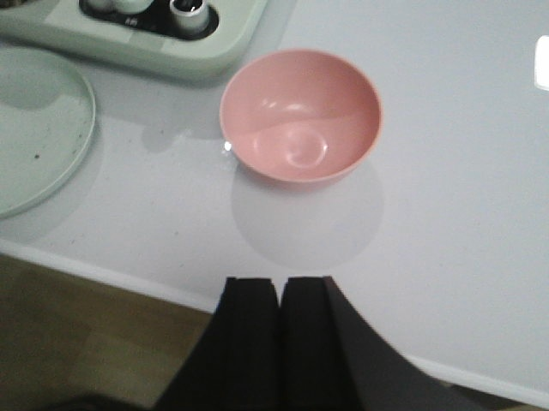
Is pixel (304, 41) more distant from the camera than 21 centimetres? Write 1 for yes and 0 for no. 1
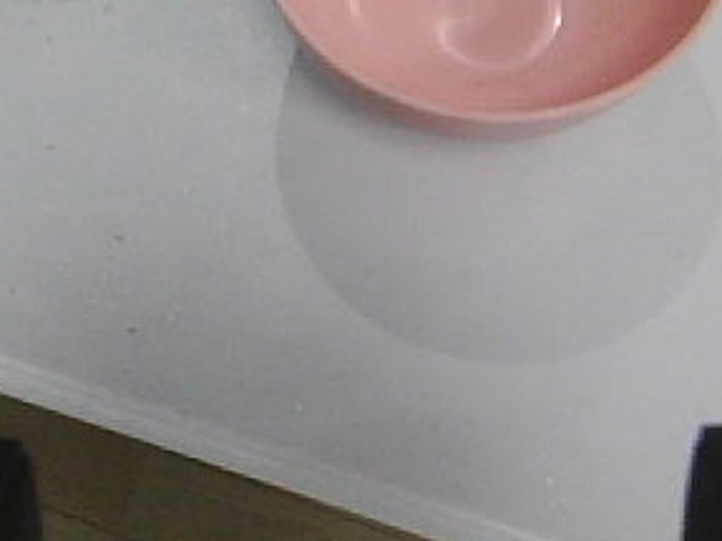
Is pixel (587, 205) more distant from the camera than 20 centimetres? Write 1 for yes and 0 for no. 1
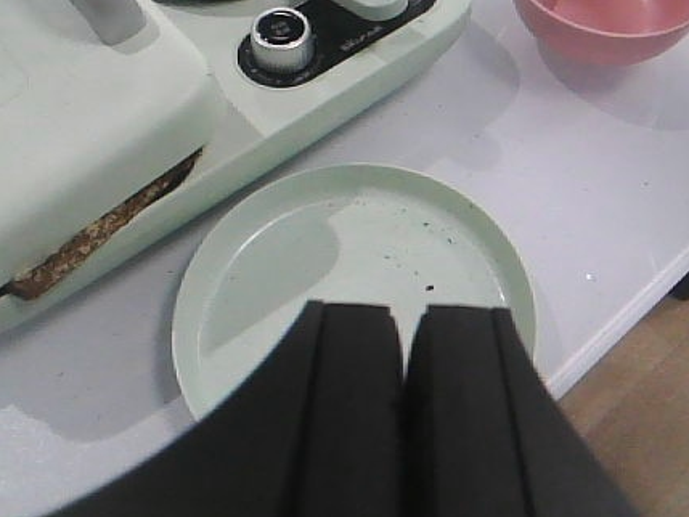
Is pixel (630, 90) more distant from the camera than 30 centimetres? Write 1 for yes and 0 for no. 1
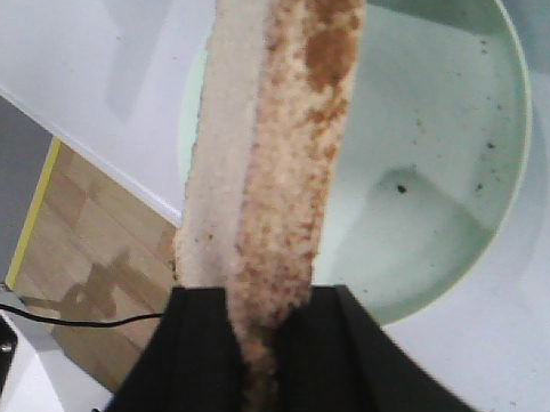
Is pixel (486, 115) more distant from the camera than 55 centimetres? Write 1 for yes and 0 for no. 0
